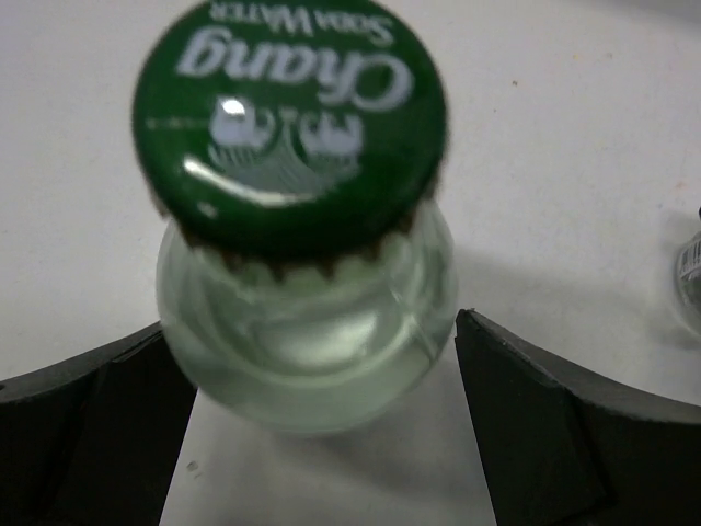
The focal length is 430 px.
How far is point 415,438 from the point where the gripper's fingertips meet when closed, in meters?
0.08

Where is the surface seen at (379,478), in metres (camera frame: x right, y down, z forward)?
(0.013, 0.090, 0.181)

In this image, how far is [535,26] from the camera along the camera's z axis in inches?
9.89

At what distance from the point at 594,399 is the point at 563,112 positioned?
211 millimetres

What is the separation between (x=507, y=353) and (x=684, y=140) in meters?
0.22

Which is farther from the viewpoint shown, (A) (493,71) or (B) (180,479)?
(A) (493,71)

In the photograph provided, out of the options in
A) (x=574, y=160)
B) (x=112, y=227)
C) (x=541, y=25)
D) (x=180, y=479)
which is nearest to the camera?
(x=180, y=479)

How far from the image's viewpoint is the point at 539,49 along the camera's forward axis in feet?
0.81

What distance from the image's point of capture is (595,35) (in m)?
0.25

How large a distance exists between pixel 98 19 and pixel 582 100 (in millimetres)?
273

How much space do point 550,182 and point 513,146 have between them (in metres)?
0.03

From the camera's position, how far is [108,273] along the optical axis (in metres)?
0.20

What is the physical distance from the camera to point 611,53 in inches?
9.83

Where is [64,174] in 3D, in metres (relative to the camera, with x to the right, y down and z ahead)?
(-0.140, -0.045, 0.208)

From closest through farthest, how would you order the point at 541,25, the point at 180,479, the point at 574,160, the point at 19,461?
the point at 19,461, the point at 180,479, the point at 574,160, the point at 541,25

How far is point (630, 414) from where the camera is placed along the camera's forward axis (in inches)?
2.39

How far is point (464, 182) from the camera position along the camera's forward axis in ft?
0.72

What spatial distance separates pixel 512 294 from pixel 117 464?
17.5 centimetres

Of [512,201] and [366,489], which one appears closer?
[366,489]

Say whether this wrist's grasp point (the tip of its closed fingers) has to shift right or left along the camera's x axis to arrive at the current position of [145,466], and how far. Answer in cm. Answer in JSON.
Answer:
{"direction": "left", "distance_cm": 4.4}

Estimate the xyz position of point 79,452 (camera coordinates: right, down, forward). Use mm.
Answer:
(-50, 35, 79)

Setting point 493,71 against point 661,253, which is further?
point 493,71

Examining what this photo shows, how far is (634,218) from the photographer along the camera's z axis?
22.2 centimetres

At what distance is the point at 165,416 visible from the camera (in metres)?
0.11

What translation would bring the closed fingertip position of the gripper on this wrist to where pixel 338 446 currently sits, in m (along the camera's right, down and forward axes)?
(0.002, 0.060, 0.034)

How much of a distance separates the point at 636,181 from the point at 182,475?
26.5 cm

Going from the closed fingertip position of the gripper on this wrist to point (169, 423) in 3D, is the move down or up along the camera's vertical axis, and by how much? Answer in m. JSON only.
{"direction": "down", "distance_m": 0.026}
